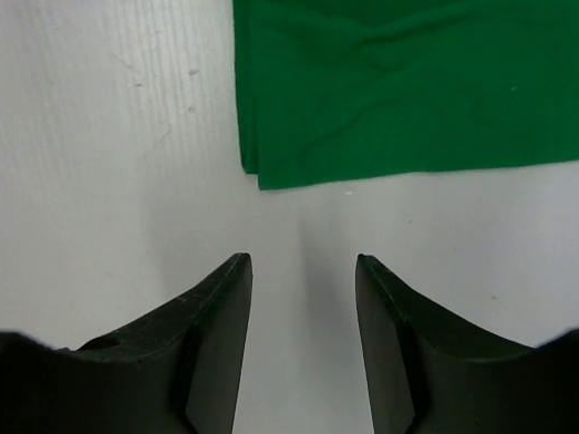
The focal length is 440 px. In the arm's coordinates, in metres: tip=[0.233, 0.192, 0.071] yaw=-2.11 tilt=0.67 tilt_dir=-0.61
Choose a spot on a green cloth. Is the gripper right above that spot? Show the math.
Green cloth: pixel (395, 54)
Where the gripper would land: (296, 216)
Error right in the picture: about 0.047 m
Error up in the picture: about 0.077 m
Picture right, in the arm's axes = (cos(yaw), sin(yaw)) = (cos(-2.11), sin(-2.11)) = (-0.513, -0.858)
Picture up, in the arm's axes = (-sin(yaw), cos(yaw)) = (0.858, -0.513)
Move = error right * picture right + error up * picture up = 0.047 * (-0.513, -0.858) + 0.077 * (0.858, -0.513) = (0.042, -0.080) m
Target = tip + move = (0.233, 0.192) + (0.042, -0.080) = (0.275, 0.112) m
Distance to move = sqrt(0.042^2 + (-0.080)^2) = 0.090 m
Lined up (within 0.02 m)? 0.090 >= 0.02, so no
